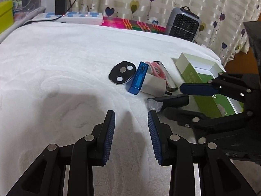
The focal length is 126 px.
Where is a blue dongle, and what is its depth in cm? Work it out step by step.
Pixel: (138, 78)
Endpoints: (132, 94), (146, 63)
Span in the image = √((146 − 132)² + (94 − 63)²) = 34 px
True span ≈ 5.6 cm
Depth = focal length × true span ÷ span in the image = 126 × 5.6 ÷ 34 = 20.8 cm
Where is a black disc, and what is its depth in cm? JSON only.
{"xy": [121, 75], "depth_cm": 20.2}
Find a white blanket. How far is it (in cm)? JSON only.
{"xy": [49, 85], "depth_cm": 16.1}
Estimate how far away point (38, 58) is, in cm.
18.9
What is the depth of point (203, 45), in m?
0.757
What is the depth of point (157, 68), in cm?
23.8
